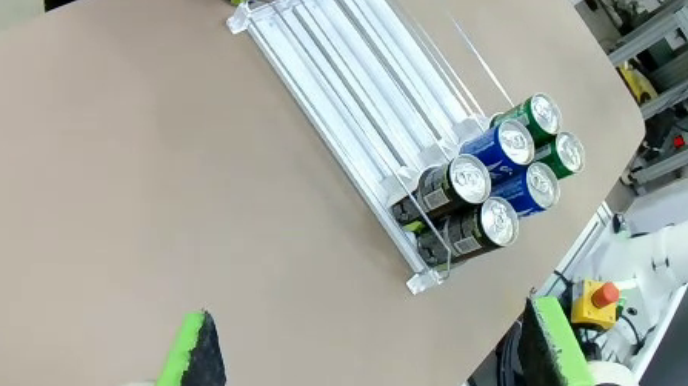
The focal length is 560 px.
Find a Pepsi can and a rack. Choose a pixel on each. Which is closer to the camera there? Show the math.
Pepsi can: at (505, 146), depth: about 55.7 cm
Rack: at (371, 80), depth: about 68.4 cm
Depths: 55.7 < 68.4
Closer: Pepsi can
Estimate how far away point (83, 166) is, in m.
0.495
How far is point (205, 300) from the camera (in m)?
0.506
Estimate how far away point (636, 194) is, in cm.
242.4
